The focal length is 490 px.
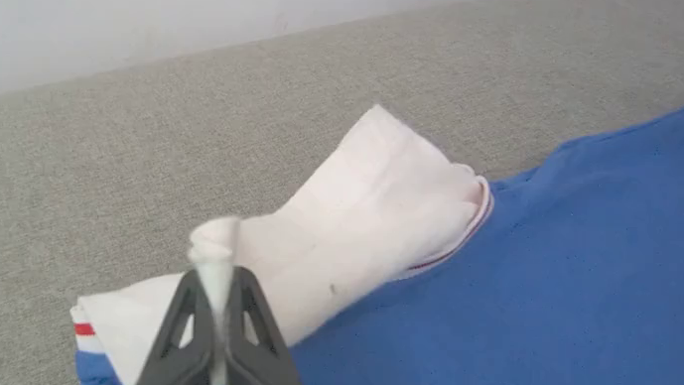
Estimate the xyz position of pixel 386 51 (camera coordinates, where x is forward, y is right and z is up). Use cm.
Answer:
(37.2, 3.0, 10.2)

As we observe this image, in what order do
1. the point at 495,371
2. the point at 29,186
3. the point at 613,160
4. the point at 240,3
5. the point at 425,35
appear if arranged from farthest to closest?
the point at 240,3 > the point at 425,35 > the point at 613,160 > the point at 29,186 > the point at 495,371

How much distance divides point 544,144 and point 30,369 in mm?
288

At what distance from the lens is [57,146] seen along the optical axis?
0.263 meters

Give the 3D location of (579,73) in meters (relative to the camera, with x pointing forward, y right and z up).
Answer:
(0.372, 0.157, 0.080)

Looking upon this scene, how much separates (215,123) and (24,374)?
174mm

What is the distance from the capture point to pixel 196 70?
1.089 ft

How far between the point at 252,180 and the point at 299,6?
1.046 feet

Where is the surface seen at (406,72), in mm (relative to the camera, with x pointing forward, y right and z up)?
(350, 41, 81)

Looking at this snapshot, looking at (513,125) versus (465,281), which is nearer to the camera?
(465,281)

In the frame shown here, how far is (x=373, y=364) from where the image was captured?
19.7 cm

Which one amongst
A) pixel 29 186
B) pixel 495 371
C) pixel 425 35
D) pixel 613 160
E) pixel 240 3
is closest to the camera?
pixel 495 371

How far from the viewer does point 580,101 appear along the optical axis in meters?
0.345

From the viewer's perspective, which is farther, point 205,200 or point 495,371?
point 205,200

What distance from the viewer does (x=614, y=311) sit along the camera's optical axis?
235 mm

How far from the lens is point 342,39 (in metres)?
0.379

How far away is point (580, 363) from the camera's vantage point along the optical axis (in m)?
0.215

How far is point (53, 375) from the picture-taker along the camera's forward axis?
170 millimetres

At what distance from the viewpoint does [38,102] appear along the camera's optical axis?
29.3 centimetres

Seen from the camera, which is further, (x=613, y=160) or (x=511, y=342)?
(x=613, y=160)

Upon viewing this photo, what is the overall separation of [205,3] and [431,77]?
24.1 centimetres

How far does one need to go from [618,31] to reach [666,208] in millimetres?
205

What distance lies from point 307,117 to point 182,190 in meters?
0.094
